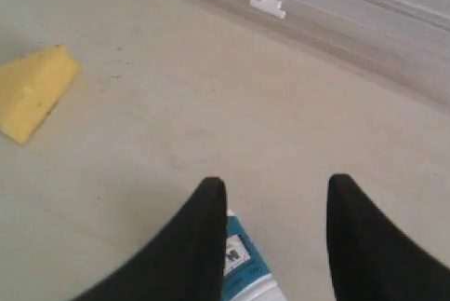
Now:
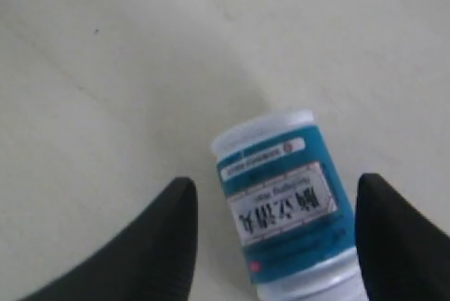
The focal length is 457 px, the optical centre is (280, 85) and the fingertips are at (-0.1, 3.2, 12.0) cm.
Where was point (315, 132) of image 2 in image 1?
[233, 219]
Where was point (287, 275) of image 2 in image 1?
[229, 300]
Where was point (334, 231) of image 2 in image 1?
[251, 269]
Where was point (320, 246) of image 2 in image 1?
[244, 279]
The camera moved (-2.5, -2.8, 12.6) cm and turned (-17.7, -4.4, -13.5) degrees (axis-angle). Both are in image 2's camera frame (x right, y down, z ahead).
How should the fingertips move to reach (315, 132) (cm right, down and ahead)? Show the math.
Match in image 1: (233, 219)
Lens distortion: small
Corrected for the turn = (233, 219) rotated by (17.7, 4.4, 13.5) degrees = (257, 65)
Shift in y = 65 - 132 = -67 px
Pixels from centre = 65 - 85 = -20 px
Depth = (focal length · move down - pixels from centre · move ahead) / shift = (457 · (-2.8) - (-20) · 12.6) / (-67) = (-1279.6 - (-252)) / (-67) = -1027.6 / (-67) = 15.3 cm
Right of the camera = (x - centre x) · depth / focal length = (315 - 280) · 15.3 / 457 = 1.2 cm
Down from the camera = (y - centre y) · depth / focal length = (132 - 85) · 15.3 / 457 = 1.6 cm
From the fingertips = (right, down, depth) - fingertips = (1.2, 1.6, 15.3) - (-0.1, 3.2, 12.0) = (1.3, -1.6, 3.3) cm
Is that point where the fingertips would close? no
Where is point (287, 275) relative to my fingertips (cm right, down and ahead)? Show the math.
Match in image 1: (229, 300)
Lens distortion: small
Corrected for the turn = (229, 300) rotated by (17.7, 4.4, 13.5) degrees = (238, 133)
Shift in y = 133 - 275 = -142 px
Pixels from centre = 133 - 85 = 48 px
Depth = (focal length · move down - pixels from centre · move ahead) / shift = (457 · (-2.8) - 48 · 12.6) / (-142) = (-1279.6 - 604.8) / (-142) = -1884.4 / (-142) = 13.3 cm
Right of the camera = (x - centre x) · depth / focal length = (287 - 280) · 13.3 / 457 = 0.2 cm
Down from the camera = (y - centre y) · depth / focal length = (275 - 85) · 13.3 / 457 = 5.5 cm
From the fingertips = (right, down, depth) - fingertips = (0.2, 5.5, 13.3) - (-0.1, 3.2, 12.0) = (0.3, 2.3, 1.3) cm
Is that point where the fingertips would close? no
